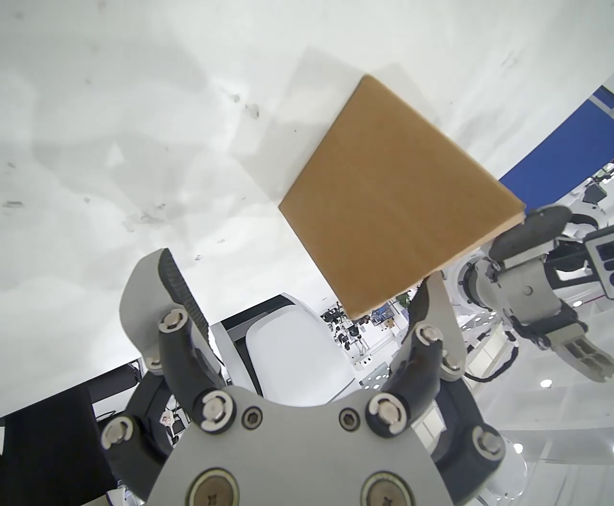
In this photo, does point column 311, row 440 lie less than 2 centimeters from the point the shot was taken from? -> nope
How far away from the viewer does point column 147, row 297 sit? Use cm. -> 8.4 centimeters from the camera.
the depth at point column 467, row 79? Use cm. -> I'd estimate 13.1 centimeters.
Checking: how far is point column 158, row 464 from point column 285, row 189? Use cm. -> I get 12.5 centimeters.
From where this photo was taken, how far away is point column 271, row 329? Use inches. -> About 18.3 inches.
